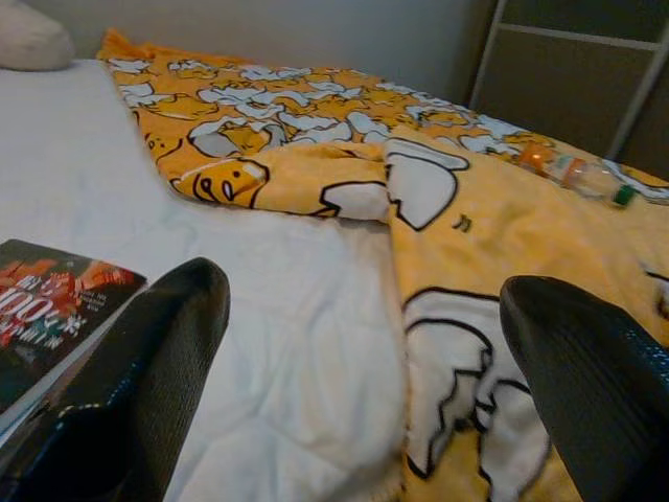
From the surface at (18, 39) to the surface at (503, 433) it is 45.3 inches.
Judging by eye, the surface at (503, 433) is 14.4 inches from the camera.
From the viewpoint of this photo, the surface at (186, 486) is 10.4 inches away.
